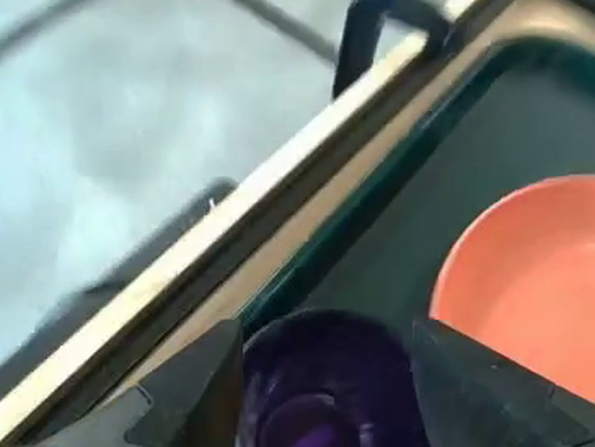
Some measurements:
Q: What's the spatial distance between the cup at (323, 433) and the surface at (23, 35) (centimeters)? Answer in JSON.
A: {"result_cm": 161.9}
Q: How far away from the viewer does the surface at (292, 369) sit (centimeters)? Answer in JSON.
A: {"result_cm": 28.9}
Q: If you measured from the camera, would the surface at (39, 438) or the surface at (463, 90) be closer? Answer in JSON.
A: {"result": "surface at (39, 438)"}
